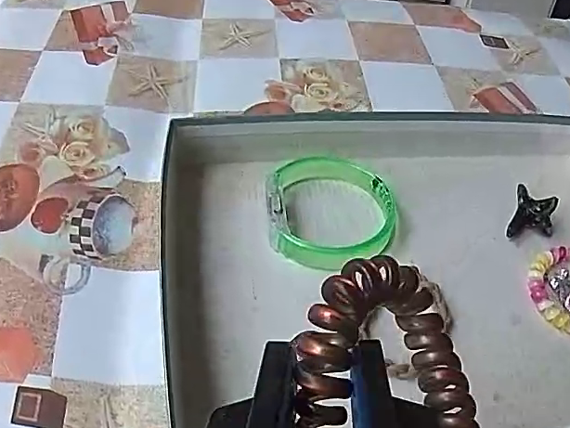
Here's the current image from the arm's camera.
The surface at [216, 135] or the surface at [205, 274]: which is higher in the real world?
The surface at [216, 135]
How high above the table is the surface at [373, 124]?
Around 26 mm
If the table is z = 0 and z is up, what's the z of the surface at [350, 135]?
Around 18 mm
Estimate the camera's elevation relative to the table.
Around 245 mm
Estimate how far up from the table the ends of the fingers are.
Around 125 mm
